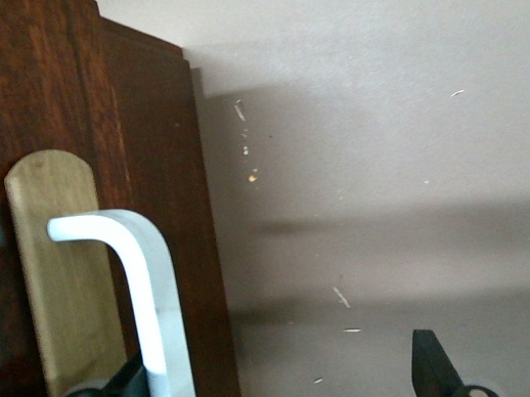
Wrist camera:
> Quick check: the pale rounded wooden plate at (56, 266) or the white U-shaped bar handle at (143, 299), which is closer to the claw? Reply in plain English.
The hand is nearer to either the pale rounded wooden plate at (56, 266) or the white U-shaped bar handle at (143, 299), and that one is the white U-shaped bar handle.
